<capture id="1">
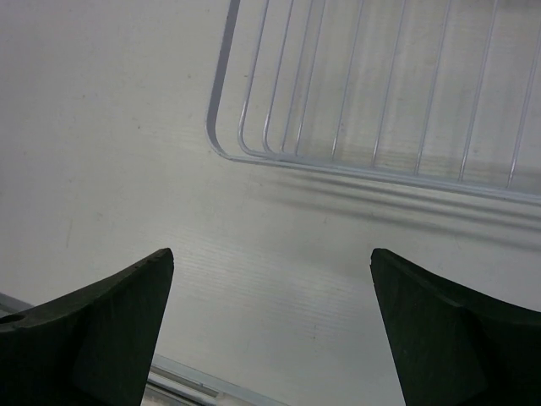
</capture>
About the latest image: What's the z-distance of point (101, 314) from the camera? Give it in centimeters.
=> ~8.8 cm.
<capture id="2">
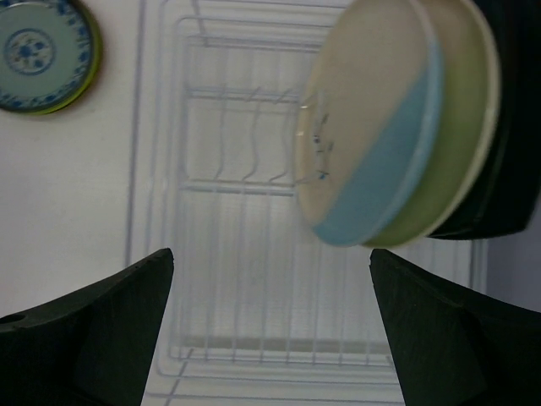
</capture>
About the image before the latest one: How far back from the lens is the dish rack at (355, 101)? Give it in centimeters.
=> ~26.7 cm.
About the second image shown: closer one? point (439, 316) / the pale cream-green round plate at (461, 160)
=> Point (439, 316).
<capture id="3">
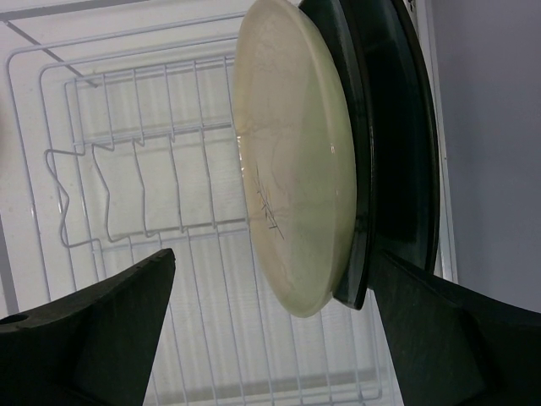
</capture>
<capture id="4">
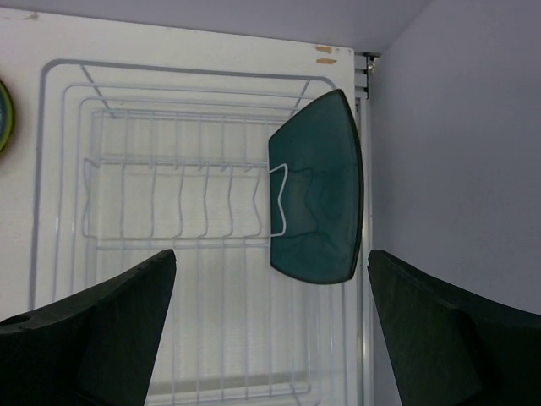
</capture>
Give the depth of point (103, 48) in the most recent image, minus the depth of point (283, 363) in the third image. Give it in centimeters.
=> 7.9 cm.
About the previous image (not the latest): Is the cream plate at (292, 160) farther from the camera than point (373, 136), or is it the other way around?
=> The cream plate at (292, 160).
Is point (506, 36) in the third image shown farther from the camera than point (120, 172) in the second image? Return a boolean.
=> False
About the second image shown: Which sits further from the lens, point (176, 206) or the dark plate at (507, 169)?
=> Point (176, 206).
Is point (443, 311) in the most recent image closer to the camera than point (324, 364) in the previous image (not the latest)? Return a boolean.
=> True
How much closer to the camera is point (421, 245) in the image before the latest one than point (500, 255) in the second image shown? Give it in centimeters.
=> 23.9 cm.
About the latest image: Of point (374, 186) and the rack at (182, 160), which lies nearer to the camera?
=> The rack at (182, 160).
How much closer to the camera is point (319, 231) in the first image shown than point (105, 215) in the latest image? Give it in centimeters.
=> 14.9 cm.
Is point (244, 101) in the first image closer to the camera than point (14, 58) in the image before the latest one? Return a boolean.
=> True
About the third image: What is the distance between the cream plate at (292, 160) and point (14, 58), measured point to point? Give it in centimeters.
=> ~34.3 cm.
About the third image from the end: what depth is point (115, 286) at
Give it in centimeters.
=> ~9.8 cm.
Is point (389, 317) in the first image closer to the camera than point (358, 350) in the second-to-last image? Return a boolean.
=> True
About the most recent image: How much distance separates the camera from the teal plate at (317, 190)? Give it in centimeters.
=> ~32.4 cm.
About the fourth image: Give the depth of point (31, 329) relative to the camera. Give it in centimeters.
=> ~6.5 cm.
